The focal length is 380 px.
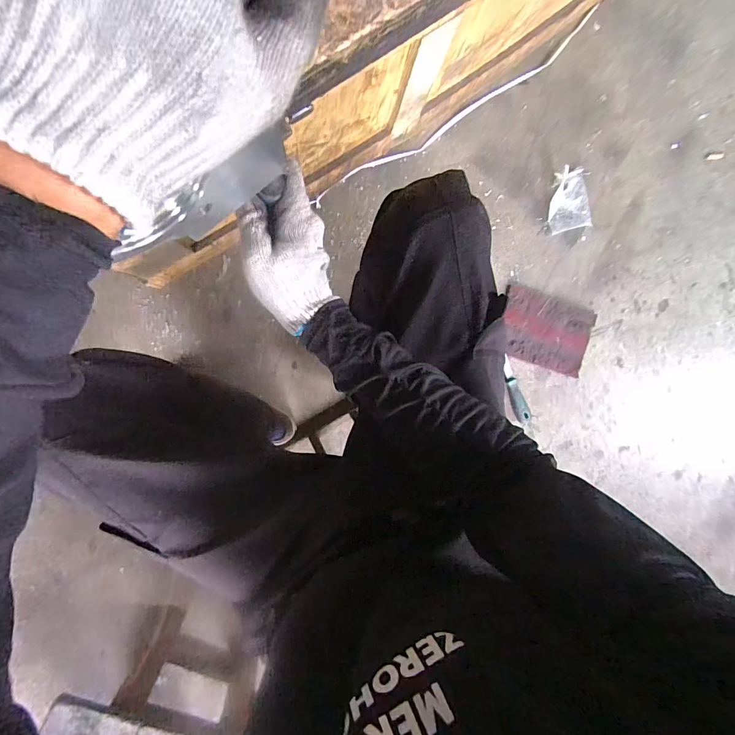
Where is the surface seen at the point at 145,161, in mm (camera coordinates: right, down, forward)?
(-67, -62, 116)

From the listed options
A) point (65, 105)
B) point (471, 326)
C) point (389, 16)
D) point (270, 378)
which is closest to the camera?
point (65, 105)

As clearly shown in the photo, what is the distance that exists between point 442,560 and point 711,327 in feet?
2.94

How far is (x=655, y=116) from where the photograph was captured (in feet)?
2.76

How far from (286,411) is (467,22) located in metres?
0.70

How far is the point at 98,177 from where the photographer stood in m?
0.11

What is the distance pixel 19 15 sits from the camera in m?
0.09

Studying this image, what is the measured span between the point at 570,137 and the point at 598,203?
6.16 inches

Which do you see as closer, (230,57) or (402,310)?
(230,57)

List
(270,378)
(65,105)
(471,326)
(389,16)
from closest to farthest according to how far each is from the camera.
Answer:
(65,105) → (389,16) → (471,326) → (270,378)

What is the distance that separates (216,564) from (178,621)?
0.57 metres

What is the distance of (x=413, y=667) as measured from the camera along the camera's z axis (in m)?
0.20

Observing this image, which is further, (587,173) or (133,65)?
(587,173)

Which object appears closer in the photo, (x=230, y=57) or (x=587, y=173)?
(x=230, y=57)

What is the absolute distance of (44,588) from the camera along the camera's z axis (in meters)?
0.76

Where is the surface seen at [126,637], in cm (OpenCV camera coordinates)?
(-49.4, 55.3, 78.9)

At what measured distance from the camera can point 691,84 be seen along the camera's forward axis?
833 millimetres

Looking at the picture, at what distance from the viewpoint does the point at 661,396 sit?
84.6cm

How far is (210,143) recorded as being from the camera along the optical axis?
12.7 centimetres

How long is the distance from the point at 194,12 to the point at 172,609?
99.3 cm

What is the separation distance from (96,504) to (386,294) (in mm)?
339

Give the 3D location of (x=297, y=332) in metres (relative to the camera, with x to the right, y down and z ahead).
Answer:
(-0.060, -0.030, 0.333)

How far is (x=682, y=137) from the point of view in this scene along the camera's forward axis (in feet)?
2.75
